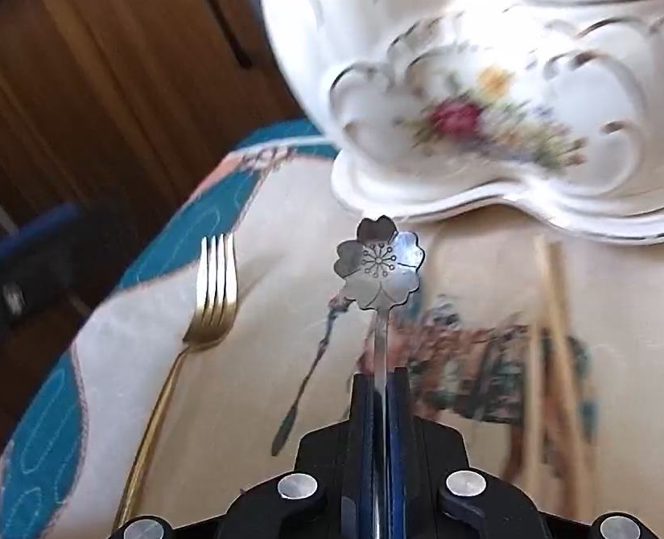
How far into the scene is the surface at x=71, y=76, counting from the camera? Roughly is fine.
Depth: 0.52 metres.

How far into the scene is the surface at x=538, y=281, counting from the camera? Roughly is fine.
Depth: 0.18 metres.

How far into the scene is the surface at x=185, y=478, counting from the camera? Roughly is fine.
Depth: 0.18 metres.

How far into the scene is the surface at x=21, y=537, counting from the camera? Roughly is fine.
Depth: 0.19 metres.

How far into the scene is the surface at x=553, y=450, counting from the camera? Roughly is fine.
Depth: 0.14 metres.

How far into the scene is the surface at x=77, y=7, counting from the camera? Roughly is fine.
Depth: 0.46 metres.

